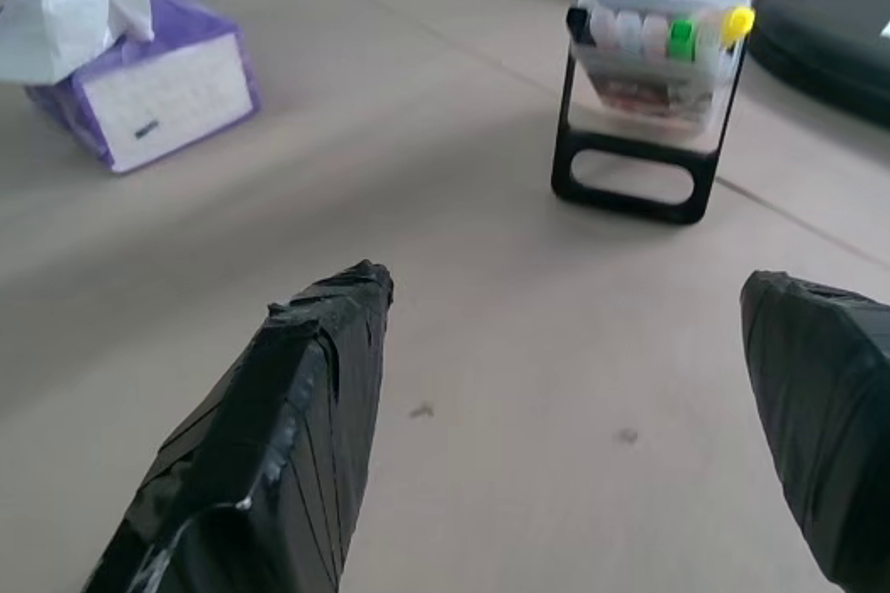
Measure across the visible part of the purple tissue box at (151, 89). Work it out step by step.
Physical span: about 9.6 cm
Endpoints: (87, 146), (230, 21)
Span in the image = sqrt((230 - 87)^2 + (146 - 21)^2) = 190 px
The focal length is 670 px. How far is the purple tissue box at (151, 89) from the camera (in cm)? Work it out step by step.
Depth = focal length * physical span / span in the image = 670 * 9.6 / 190 = 33.9 cm
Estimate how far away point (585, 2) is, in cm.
27.6
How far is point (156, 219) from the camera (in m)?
0.312
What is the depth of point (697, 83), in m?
0.279
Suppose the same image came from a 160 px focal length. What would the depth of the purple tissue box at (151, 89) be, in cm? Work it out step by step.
Depth = focal length * physical span / span in the image = 160 * 9.6 / 190 = 8.1 cm
